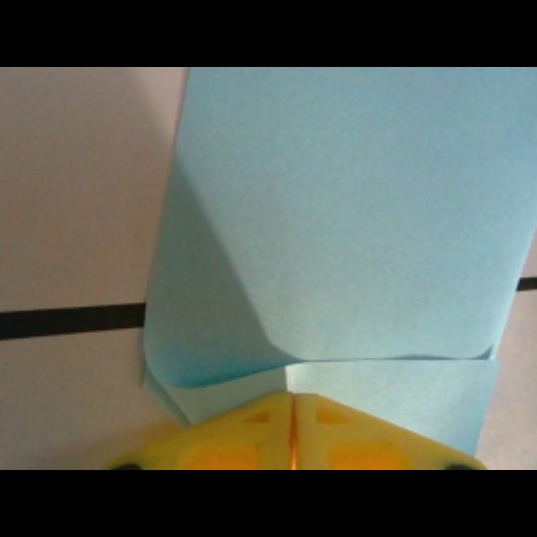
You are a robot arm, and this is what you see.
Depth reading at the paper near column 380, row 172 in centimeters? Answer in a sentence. The depth is 9.2 centimetres.
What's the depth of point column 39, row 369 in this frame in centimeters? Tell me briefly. Estimated at 6.8 centimetres.
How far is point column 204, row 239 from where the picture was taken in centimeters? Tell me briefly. About 7.6 centimetres.
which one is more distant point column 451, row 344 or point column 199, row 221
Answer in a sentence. Point column 451, row 344 sits farther back.
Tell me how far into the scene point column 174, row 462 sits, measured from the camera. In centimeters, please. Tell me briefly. Close to 6.7 centimetres.
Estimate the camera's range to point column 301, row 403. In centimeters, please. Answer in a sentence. I'd say 8.5 centimetres.
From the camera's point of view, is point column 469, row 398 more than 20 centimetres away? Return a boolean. false
